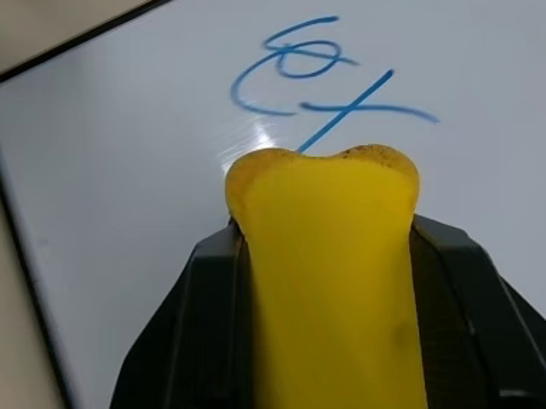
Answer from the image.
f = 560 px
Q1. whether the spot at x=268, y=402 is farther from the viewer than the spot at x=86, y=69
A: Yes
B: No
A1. B

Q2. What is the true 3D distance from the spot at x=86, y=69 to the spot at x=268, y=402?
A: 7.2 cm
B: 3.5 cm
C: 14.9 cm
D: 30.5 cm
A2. C

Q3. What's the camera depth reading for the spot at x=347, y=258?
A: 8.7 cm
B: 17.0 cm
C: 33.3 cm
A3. A

